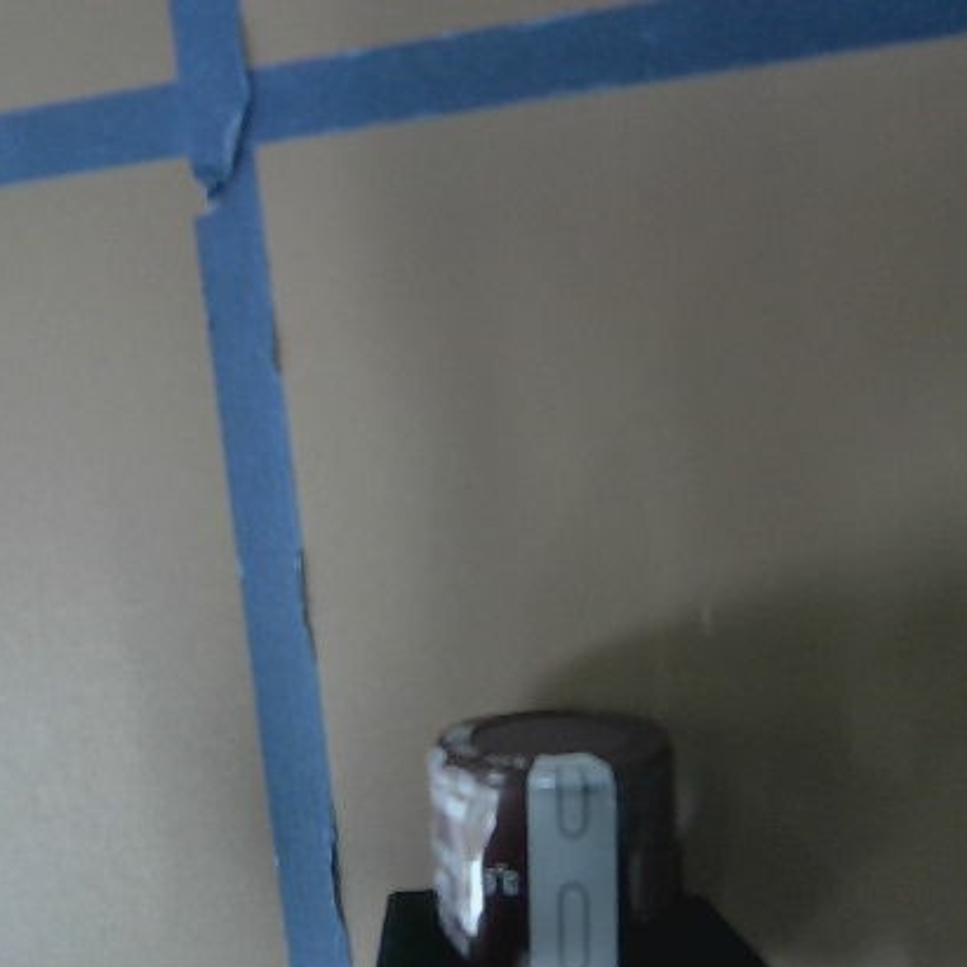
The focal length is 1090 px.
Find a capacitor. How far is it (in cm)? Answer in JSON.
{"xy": [558, 857], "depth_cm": 11.9}
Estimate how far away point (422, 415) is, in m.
0.15
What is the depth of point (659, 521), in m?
0.14
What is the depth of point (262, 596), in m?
0.15
